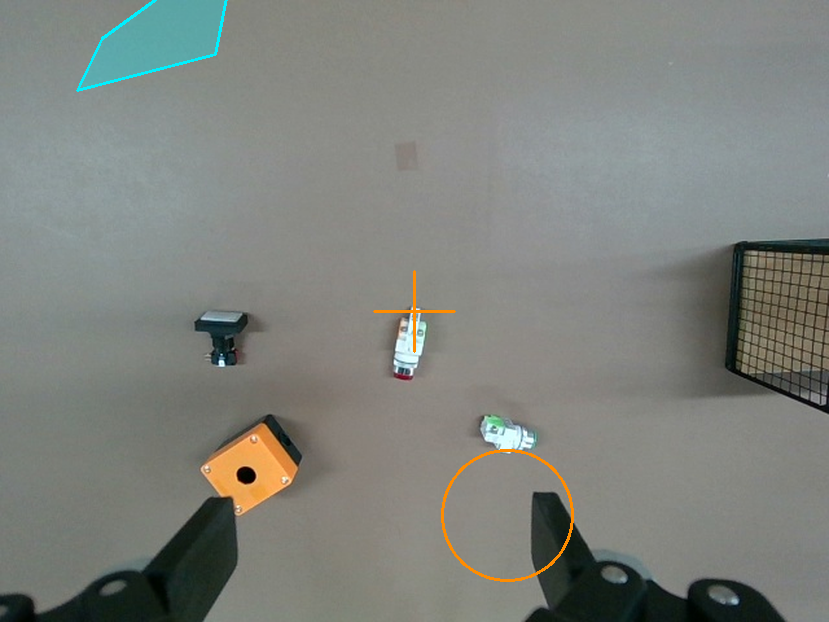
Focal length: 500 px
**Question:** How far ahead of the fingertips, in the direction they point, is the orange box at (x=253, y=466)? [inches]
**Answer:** 14.8 inches

